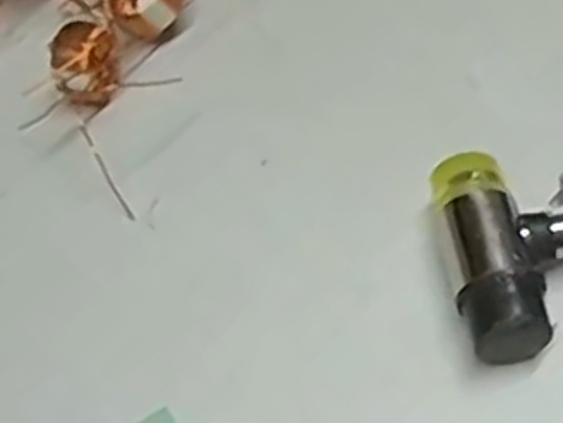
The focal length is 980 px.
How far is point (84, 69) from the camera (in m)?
0.306
